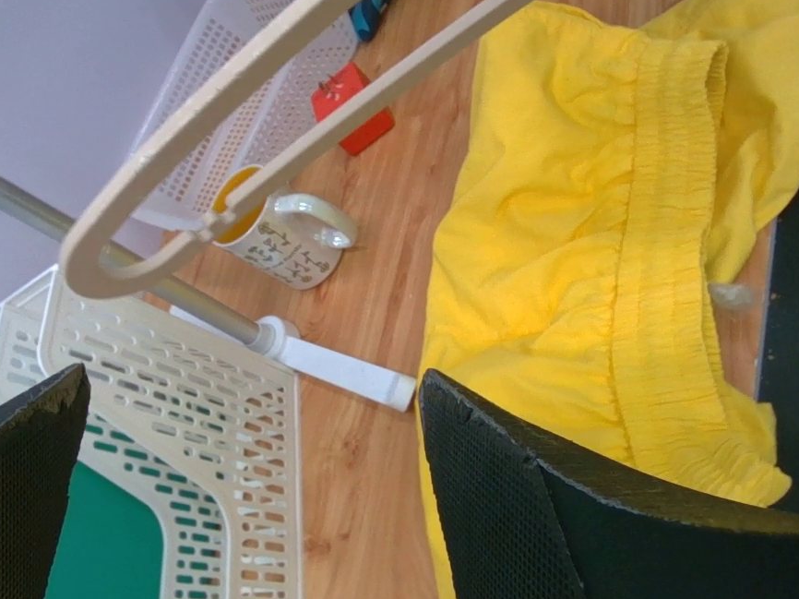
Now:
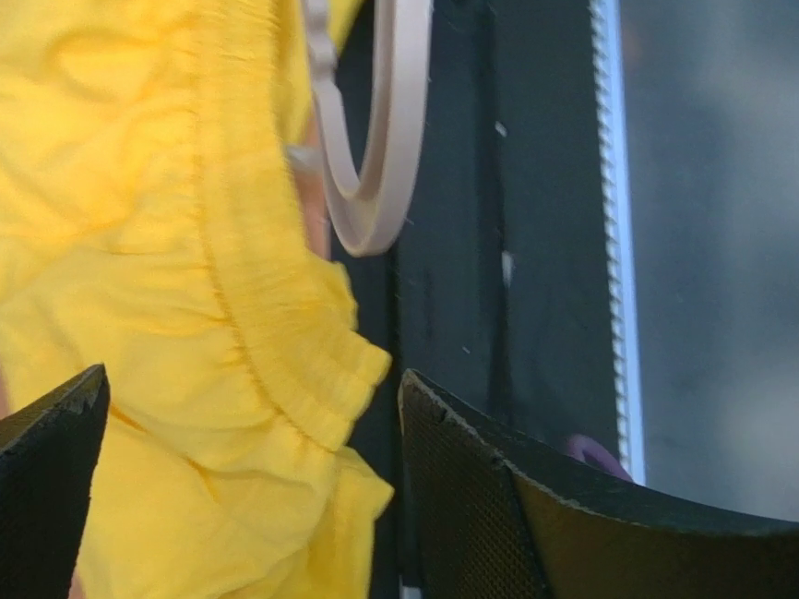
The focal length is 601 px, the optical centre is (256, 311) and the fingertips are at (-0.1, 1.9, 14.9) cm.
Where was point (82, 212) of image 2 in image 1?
[505, 322]
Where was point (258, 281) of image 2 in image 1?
[657, 396]
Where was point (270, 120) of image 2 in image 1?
[696, 259]
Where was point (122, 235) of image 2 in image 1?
[535, 342]
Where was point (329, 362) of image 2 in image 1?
[716, 472]
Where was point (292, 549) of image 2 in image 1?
out of view
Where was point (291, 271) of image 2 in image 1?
[693, 392]
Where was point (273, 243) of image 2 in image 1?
[679, 364]
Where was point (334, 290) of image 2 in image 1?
[749, 423]
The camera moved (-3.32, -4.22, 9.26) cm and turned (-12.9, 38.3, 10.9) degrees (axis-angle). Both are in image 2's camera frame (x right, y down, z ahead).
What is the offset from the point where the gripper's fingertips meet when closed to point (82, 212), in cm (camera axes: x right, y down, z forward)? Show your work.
In image 1: (505, 322)
Lens distortion: small
Without the rotation = (505, 322) rotated by (12.9, -38.3, -10.9) degrees = (71, 175)
Parallax in y = 175 - 212 = -37 px
Pixels from centre = 175 - 311 = -136 px
Depth = (focal length * move down - pixels from centre * move ahead) / parallax = (601 * (-4.22) - (-136) * 9.26) / (-37) = (-2536.22 - (-1259.36)) / (-37) = -1276.86 / (-37) = 34.5 cm
Right of the camera = (x - centre x) * depth / focal length = (82 - 256) * 34.5 / 601 = -10.0 cm
Down from the camera = (y - centre y) * depth / focal length = (212 - 311) * 34.5 / 601 = -5.7 cm
From the fingertips = (right, down, depth) - fingertips = (-10.0, -5.7, 34.5) - (-0.1, 1.9, 14.9) = (-9.9, -7.6, 19.6) cm
Between the fingers? no
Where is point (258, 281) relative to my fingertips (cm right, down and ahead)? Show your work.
In image 1: (657, 396)
Lens distortion: small
Without the rotation = (657, 396) rotated by (12.9, -38.3, -10.9) degrees = (204, 224)
Parallax in y = 224 - 281 = -57 px
Pixels from centre = 224 - 311 = -87 px
Depth = (focal length * move down - pixels from centre * move ahead) / parallax = (601 * (-4.22) - (-87) * 9.26) / (-57) = (-2536.22 - (-805.62)) / (-57) = -1730.6 / (-57) = 30.4 cm
Right of the camera = (x - centre x) * depth / focal length = (258 - 256) * 30.4 / 601 = 0.1 cm
Down from the camera = (y - centre y) * depth / focal length = (281 - 311) * 30.4 / 601 = -1.5 cm
From the fingertips = (right, down, depth) - fingertips = (0.1, -1.5, 30.4) - (-0.1, 1.9, 14.9) = (0.2, -3.4, 15.5) cm
Between the fingers? no
